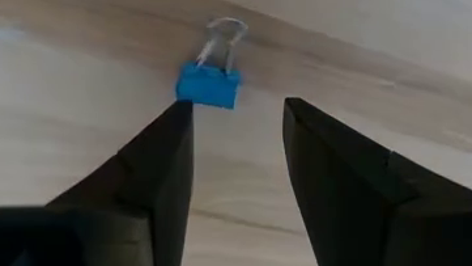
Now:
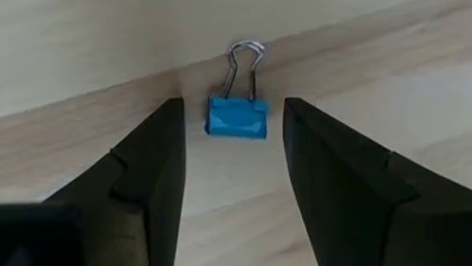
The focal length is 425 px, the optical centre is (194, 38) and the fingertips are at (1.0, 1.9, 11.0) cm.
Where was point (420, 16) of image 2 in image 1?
[393, 74]
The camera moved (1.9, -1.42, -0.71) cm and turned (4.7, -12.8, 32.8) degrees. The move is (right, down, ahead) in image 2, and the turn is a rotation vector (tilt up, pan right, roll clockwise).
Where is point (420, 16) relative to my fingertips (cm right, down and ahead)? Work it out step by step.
In image 1: (393, 74)
Lens distortion: small
Corrected for the turn = (393, 74) rotated by (-4.7, 12.8, -32.8) degrees = (515, -44)
Parallax in x = 515 - 420 = 95 px
Pixels from centre = 515 - 194 = 321 px
Depth = (focal length × move right - pixels from centre × move ahead) / parallax = (425 × 1.9 - 321 × (-0.71)) / 95 = (807.5 - (-227.91)) / 95 = 1035.41 / 95 = 10.9 cm
Right of the camera = (x - centre x) × depth / focal length = (420 - 194) × 10.9 / 425 = 5.8 cm
Down from the camera = (y - centre y) × depth / focal length = (16 - 38) × 10.9 / 425 = -0.6 cm
Offset = (right, down, depth) - fingertips = (5.8, -0.6, 10.9) - (1.0, 1.9, 11.0) = (4.8, -2.5, -0.1) cm
Between the fingers? no
